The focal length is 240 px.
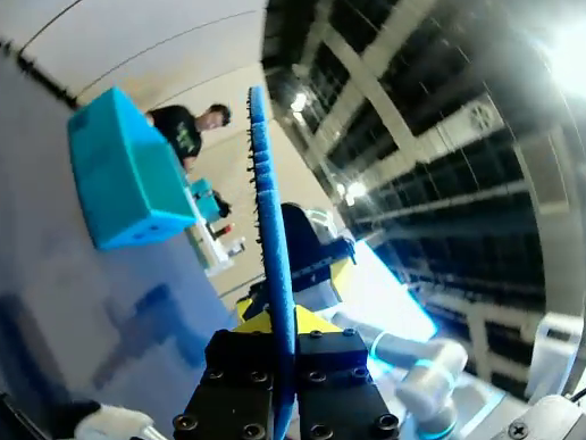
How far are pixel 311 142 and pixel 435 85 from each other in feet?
12.35

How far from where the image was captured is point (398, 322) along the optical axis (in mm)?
1584

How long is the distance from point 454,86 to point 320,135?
3.72m

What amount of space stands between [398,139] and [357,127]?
123.3 centimetres

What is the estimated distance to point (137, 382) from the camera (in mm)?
249

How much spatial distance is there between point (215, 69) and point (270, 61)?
3.54 metres

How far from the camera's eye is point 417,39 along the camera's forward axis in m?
2.56

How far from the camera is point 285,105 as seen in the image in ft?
19.64

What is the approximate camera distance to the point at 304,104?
18.825ft

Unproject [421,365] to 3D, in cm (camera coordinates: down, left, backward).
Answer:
(33.4, -29.6, -41.8)

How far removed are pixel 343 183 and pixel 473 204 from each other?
3.34 m

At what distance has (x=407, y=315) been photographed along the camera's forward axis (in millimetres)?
1593

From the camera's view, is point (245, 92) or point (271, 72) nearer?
point (245, 92)

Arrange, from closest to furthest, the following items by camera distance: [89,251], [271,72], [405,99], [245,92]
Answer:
[89,251], [245,92], [405,99], [271,72]

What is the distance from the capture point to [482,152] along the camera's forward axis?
279.7 centimetres

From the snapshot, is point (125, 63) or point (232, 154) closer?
point (125, 63)

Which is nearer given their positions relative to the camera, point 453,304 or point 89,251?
point 89,251

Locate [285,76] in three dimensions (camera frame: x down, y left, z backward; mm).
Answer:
(-3640, 178, -5348)

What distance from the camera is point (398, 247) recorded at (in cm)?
565.7

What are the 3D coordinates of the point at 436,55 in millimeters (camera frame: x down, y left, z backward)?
(-2496, -2213, -2530)

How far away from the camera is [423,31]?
234.6 cm

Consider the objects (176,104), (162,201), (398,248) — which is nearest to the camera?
(162,201)

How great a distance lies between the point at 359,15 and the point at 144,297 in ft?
16.04
